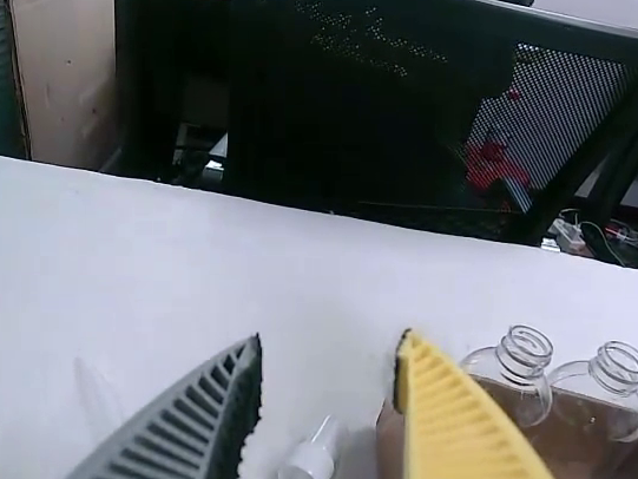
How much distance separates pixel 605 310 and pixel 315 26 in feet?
1.23

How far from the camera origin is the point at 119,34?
1379 mm

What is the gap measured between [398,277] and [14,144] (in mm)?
904

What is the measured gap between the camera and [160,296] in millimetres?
362

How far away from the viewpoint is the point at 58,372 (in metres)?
0.30

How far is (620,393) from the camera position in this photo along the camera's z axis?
0.23 metres

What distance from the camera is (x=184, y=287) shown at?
14.76 inches

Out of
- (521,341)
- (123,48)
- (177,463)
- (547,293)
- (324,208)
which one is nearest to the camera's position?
(177,463)

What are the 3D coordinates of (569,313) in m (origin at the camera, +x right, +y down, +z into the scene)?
(0.201, 0.059, 0.436)

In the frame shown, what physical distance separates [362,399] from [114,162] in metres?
1.37

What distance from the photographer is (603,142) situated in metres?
0.61

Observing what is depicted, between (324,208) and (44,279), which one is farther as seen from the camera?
(324,208)

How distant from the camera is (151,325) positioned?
0.34 metres

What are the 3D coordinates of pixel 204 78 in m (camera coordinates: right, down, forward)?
(-0.372, -0.523, 1.723)

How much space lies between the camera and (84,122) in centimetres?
126.9

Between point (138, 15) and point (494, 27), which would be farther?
point (138, 15)

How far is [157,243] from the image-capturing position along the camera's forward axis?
0.41 meters

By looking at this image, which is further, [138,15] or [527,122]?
[138,15]

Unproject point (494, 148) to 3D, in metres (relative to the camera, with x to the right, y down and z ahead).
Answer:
(0.204, -0.106, 0.626)

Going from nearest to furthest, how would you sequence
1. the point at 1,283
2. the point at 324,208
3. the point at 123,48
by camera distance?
the point at 1,283 < the point at 324,208 < the point at 123,48

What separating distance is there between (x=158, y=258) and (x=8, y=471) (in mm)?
179

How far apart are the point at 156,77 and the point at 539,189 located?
136.1 cm

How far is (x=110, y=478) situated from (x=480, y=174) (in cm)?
63.0
